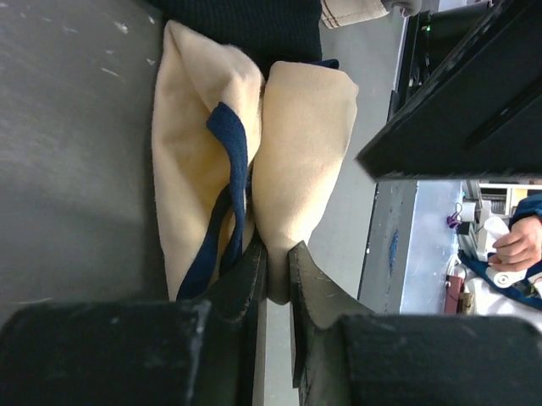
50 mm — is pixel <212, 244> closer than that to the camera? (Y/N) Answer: N
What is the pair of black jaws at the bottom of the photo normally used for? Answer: The jaws are normally used for grasping and holding objects.
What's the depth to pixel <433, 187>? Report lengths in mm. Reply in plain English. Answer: It's roughly 464 mm from the lens.
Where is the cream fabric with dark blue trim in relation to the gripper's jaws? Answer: Part of the cream fabric is pinched between the tips of the gripper's jaws.
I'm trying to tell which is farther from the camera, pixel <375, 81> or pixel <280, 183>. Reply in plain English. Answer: Pixel <375, 81> is the more distant one.
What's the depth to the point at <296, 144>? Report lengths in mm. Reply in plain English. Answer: Its depth is about 117 mm.
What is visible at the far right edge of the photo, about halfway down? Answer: A person's hand.
